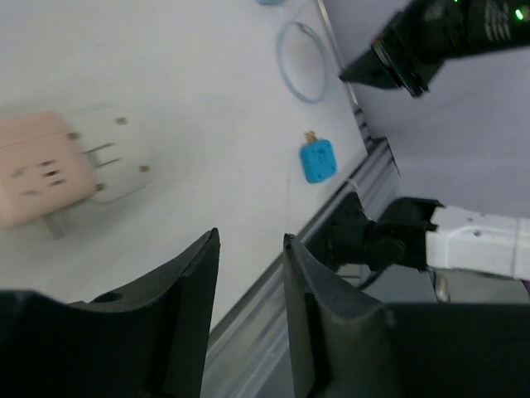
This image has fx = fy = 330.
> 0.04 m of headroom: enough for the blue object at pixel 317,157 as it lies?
Yes
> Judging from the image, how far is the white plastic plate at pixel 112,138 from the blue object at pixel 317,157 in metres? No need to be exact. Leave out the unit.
0.29
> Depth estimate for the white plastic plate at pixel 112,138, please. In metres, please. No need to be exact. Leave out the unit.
0.24
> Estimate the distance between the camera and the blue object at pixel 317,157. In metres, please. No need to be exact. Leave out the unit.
0.46
